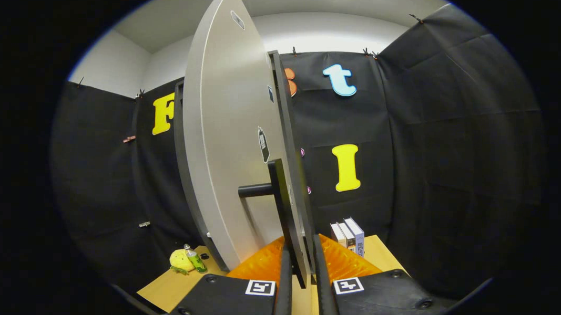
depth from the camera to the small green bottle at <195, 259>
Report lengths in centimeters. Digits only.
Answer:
58.9
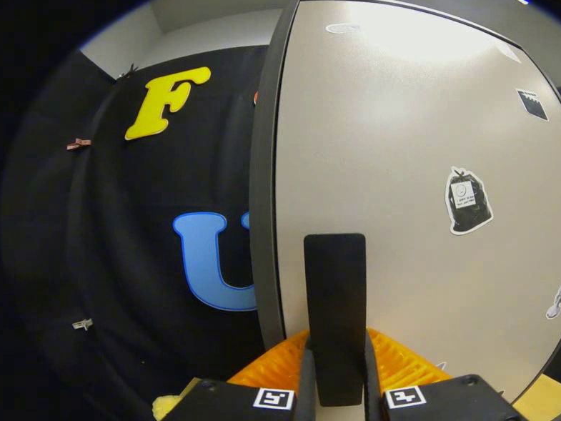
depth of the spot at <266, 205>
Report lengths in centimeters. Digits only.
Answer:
15.7
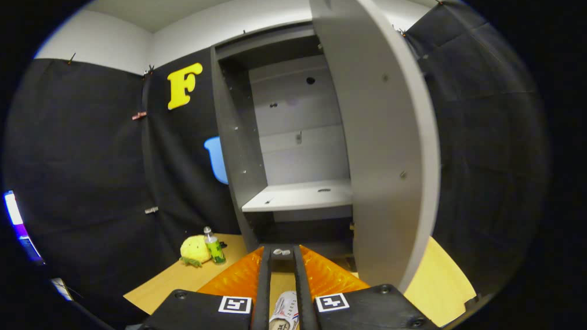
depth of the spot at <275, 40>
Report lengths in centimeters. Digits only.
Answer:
47.2
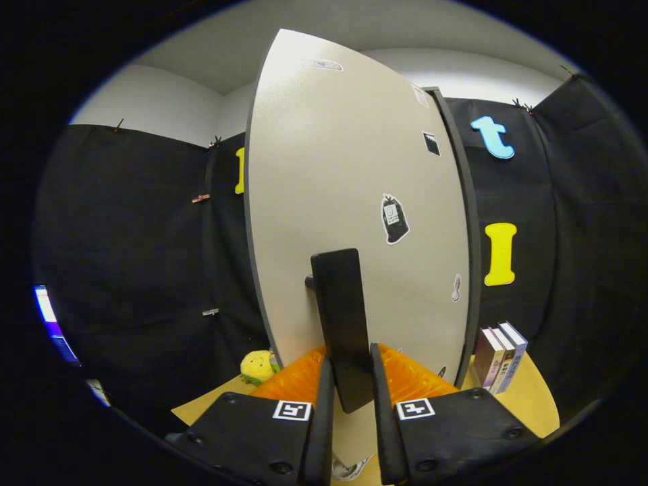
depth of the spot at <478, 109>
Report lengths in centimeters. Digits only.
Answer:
65.4
